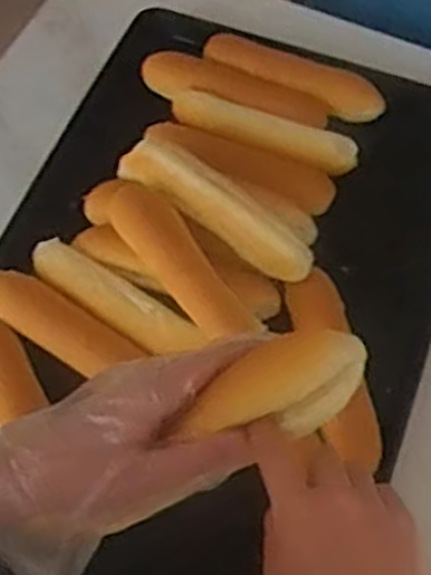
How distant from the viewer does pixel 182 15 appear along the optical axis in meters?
0.891

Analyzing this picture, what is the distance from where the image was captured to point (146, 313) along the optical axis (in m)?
0.756

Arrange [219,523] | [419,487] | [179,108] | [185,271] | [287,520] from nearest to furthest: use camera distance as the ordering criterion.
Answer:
[287,520], [219,523], [419,487], [185,271], [179,108]

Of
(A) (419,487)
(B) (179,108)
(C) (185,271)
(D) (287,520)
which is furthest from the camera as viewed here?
(B) (179,108)

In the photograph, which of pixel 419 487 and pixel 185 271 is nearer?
pixel 419 487

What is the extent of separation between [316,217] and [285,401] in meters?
0.400

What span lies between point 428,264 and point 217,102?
0.260m

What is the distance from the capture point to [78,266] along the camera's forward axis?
767mm

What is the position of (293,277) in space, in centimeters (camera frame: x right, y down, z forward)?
(6.7, -0.9, 74.5)

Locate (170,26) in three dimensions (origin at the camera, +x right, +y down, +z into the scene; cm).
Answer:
(-4.5, -26.5, 88.0)

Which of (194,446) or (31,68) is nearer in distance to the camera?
(194,446)

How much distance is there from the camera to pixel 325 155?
822 mm

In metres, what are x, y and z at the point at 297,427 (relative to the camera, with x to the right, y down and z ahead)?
(0.042, 0.071, 0.439)

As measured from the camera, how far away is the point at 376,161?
0.827m

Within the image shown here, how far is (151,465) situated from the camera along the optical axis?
1.404ft

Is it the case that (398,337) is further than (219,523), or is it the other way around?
(398,337)

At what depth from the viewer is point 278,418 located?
0.438 meters

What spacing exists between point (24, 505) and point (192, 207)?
0.367m

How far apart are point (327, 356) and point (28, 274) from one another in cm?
41.1

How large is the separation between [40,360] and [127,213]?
0.150 meters

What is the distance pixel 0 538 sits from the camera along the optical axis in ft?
1.472

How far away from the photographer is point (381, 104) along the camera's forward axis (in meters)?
0.857

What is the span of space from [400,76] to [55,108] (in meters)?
0.353
